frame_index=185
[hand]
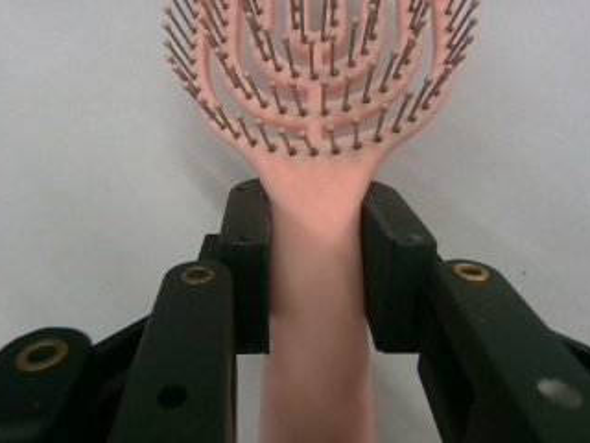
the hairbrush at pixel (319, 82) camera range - 9.3 cm
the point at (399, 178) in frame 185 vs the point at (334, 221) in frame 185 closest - the point at (334, 221) in frame 185
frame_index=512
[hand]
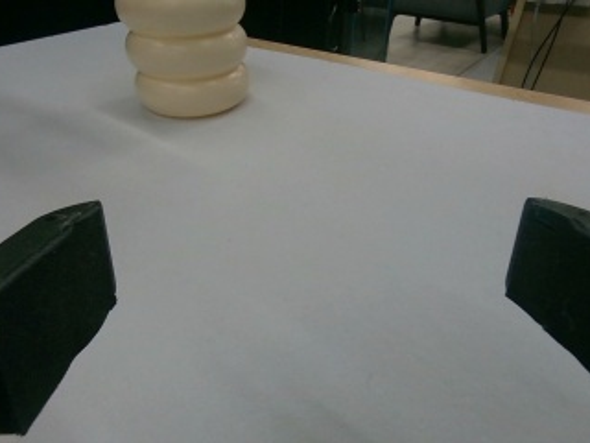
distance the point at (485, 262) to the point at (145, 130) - 26.7 cm
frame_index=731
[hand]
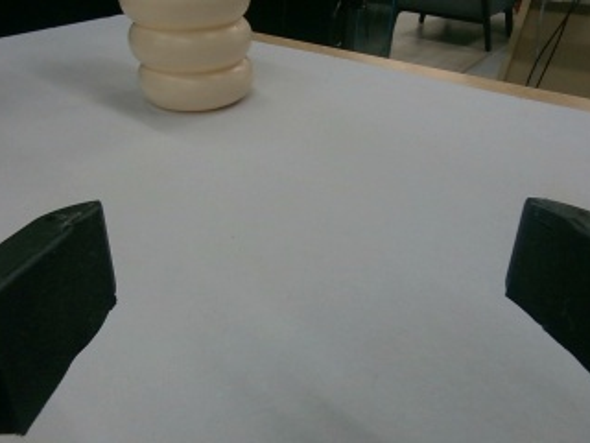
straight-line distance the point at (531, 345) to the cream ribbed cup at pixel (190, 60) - 28.6 cm
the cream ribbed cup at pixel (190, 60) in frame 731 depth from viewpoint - 30.6 cm
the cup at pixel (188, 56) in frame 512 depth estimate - 30.6 cm
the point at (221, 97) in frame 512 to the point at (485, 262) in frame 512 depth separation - 13.3 cm
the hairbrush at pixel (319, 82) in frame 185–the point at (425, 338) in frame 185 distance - 6.0 cm
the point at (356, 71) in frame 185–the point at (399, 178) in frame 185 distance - 5.2 cm
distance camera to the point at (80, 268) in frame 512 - 7.5 cm
